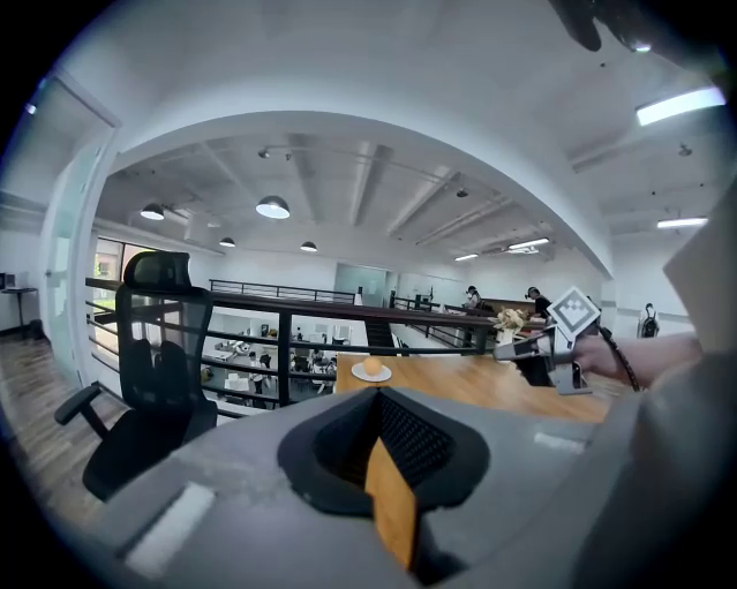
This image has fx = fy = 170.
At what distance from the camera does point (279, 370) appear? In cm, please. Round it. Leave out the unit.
84
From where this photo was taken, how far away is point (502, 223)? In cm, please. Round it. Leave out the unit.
368
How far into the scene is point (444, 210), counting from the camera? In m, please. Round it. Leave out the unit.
4.06
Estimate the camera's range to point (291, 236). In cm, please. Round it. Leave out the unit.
570
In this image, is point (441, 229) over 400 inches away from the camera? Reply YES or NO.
NO
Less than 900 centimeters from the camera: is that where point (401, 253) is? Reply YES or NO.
YES
